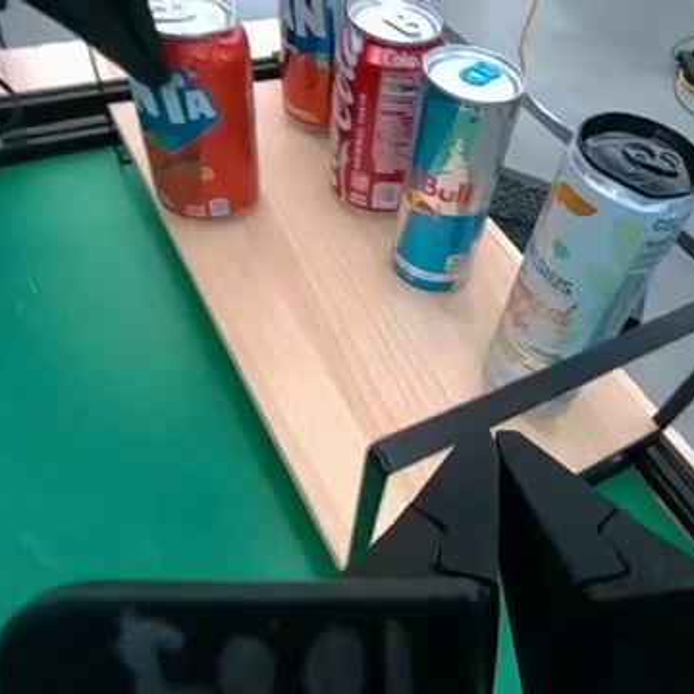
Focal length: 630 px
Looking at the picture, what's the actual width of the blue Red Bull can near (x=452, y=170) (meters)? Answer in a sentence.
For the blue Red Bull can near (x=452, y=170), the width is 0.048 meters.

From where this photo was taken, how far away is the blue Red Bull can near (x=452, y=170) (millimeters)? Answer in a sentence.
In this image, the depth of the blue Red Bull can near (x=452, y=170) is roughly 331 millimeters.

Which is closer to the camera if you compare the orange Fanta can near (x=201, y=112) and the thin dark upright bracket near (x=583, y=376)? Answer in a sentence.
Of the orange Fanta can near (x=201, y=112) and the thin dark upright bracket near (x=583, y=376), the shallower in depth is the thin dark upright bracket.

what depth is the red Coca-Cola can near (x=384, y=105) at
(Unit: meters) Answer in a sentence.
In this image, the depth of the red Coca-Cola can near (x=384, y=105) is roughly 0.366 meters.

